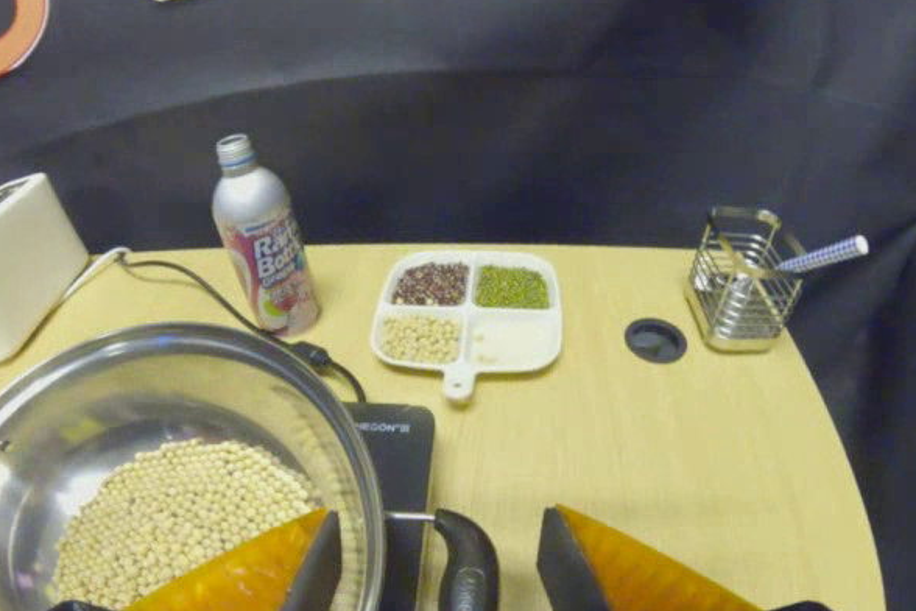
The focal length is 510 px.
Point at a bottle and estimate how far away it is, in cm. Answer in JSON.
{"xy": [250, 195], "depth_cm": 35.2}
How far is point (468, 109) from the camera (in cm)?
52.9
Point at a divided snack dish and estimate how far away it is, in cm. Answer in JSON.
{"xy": [513, 335], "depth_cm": 39.8}
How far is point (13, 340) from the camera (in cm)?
43.5
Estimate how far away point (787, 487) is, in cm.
26.1
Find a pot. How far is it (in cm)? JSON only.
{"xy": [165, 382], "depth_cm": 26.7}
